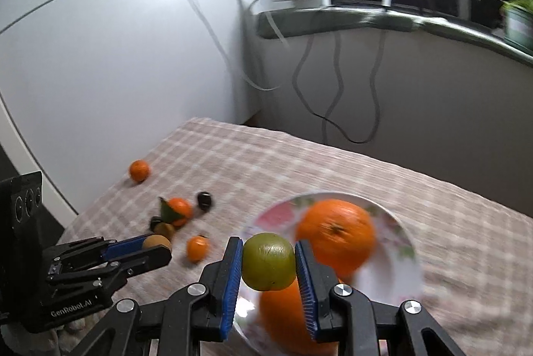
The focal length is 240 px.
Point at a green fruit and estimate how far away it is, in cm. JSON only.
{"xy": [269, 266], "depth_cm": 11.8}
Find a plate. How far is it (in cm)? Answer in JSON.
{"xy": [406, 261], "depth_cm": 17.8}
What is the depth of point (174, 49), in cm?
43.9
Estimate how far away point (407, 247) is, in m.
0.18
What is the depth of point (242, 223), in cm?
28.1
